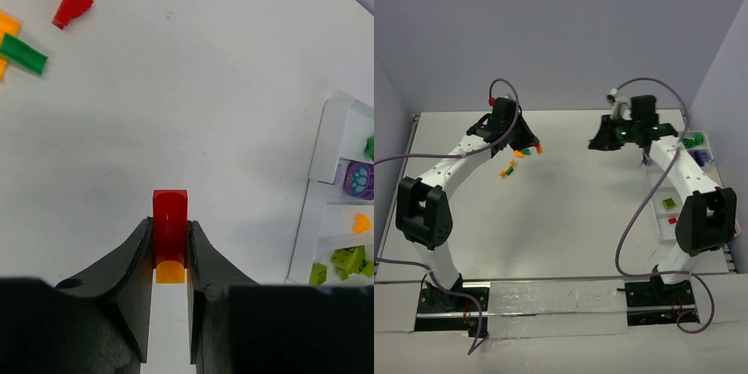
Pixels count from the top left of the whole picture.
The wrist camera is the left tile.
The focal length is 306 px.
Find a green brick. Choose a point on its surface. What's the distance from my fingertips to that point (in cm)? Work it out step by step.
Where the fingertips would meet: pixel (171, 225), depth: about 14.9 cm
Green brick: pixel (23, 53), depth: about 22.4 cm
Ahead = object depth - fingertip depth = 22.4 - 14.9 = 7.5 cm
Right of the fingertips: about -11.3 cm
Down from the fingertips: about -11.8 cm
Total distance = sqrt(ahead^2 + right^2 + down^2) = sqrt(7.5^2 + (-11.3)^2 + (-11.8)^2) = 18.0 cm
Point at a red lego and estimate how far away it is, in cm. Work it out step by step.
Location: (170, 209)
Edges: (170, 189), (170, 283)
Size in pixels = 283 - 189 = 94 px
Actual size: about 4.0 cm
Distance = focal length * actual size / size in pixels = 306 * 4.0 / 94 = 13.0 cm
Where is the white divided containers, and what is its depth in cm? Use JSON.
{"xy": [322, 156], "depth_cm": 48.3}
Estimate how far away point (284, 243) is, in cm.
50.4
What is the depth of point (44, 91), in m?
0.26
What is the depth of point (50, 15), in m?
0.25
